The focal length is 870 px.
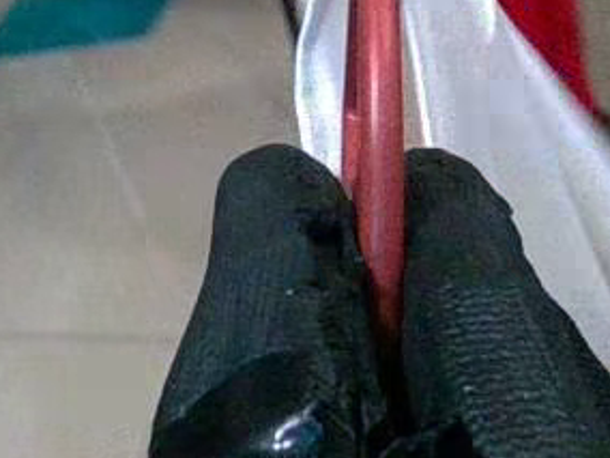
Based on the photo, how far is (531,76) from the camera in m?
0.153

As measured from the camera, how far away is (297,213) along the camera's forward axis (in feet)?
0.256

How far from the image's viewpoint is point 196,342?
6.9 centimetres

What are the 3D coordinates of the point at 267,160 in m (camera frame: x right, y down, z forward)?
(-0.004, -0.007, 0.089)

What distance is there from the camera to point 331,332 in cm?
6.6

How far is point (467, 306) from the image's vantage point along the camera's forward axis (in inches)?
2.70

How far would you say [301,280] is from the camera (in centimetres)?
6.9

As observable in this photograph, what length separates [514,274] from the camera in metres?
0.072

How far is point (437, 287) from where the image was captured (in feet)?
0.233

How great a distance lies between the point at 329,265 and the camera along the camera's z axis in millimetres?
72
